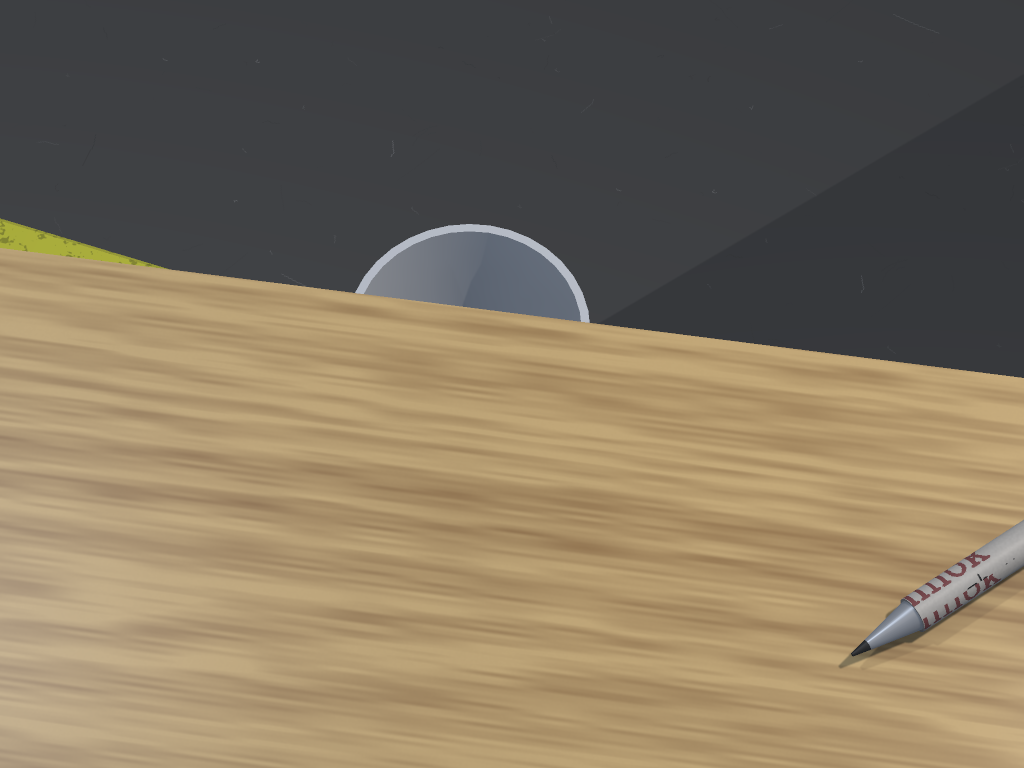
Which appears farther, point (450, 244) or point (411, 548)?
point (450, 244)

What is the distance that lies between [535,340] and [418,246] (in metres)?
0.202

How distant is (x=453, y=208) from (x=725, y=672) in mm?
1119

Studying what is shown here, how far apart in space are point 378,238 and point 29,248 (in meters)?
0.749

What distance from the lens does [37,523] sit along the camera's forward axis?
0.688 m

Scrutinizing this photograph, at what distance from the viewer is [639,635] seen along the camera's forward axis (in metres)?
0.672

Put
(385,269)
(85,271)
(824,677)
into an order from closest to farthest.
1. (824,677)
2. (85,271)
3. (385,269)

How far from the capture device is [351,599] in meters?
0.677

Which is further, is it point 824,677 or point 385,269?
point 385,269

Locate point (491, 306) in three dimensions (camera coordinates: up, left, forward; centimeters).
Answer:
(2.9, 0.8, 94.2)

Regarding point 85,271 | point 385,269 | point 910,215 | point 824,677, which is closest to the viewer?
point 824,677

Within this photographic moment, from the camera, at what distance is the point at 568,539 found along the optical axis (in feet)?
2.246

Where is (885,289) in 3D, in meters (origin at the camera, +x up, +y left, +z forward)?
(0.064, -0.255, 1.733)

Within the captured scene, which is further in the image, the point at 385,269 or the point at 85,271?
the point at 385,269

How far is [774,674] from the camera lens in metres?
0.667

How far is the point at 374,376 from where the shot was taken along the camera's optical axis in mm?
707

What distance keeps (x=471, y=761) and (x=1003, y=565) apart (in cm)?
14.9

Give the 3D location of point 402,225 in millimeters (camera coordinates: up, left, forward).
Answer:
(110, 76, 1759)

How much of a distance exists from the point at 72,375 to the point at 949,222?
1137mm

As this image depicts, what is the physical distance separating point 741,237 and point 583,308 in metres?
0.874

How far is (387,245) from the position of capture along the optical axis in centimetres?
175.2

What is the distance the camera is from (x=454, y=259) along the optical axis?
0.920 m

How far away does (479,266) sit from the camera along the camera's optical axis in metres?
0.923
